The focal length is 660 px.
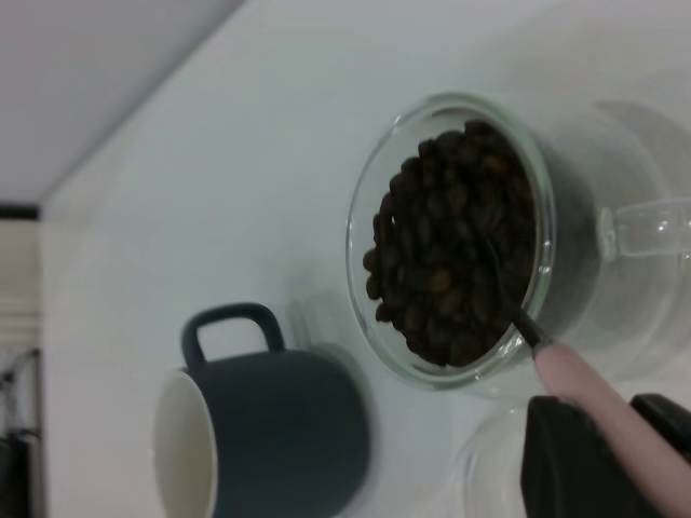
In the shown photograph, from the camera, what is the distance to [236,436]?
0.961ft

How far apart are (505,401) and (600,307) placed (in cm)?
6.2

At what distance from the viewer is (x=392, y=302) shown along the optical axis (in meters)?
0.219

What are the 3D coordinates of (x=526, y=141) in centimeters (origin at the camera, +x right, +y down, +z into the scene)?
(5.0, -3.3, 17.7)

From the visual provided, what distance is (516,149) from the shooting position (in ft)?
0.594

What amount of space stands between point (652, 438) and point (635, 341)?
123 mm

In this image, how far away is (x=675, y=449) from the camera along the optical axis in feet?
0.361

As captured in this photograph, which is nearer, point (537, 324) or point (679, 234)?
point (537, 324)

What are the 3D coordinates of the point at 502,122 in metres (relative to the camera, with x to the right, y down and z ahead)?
(0.045, -0.040, 0.183)

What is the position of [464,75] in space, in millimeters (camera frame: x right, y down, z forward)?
(56, -86, 296)

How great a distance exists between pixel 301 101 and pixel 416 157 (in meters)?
0.199

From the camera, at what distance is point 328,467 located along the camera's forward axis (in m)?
0.321

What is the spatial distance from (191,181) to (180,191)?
0.071ft

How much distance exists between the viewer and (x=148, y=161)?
23.38 inches

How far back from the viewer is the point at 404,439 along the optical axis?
0.320m

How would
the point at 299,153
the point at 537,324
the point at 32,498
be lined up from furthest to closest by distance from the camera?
the point at 32,498
the point at 299,153
the point at 537,324

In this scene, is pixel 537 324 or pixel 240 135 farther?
pixel 240 135

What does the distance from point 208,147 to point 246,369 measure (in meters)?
0.232

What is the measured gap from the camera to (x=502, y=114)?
0.183 meters

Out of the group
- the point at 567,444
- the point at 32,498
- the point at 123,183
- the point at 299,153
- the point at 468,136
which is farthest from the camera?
the point at 32,498

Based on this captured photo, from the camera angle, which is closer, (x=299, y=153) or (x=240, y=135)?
(x=299, y=153)

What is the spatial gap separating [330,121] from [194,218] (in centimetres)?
18.2

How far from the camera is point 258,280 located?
43.5 cm
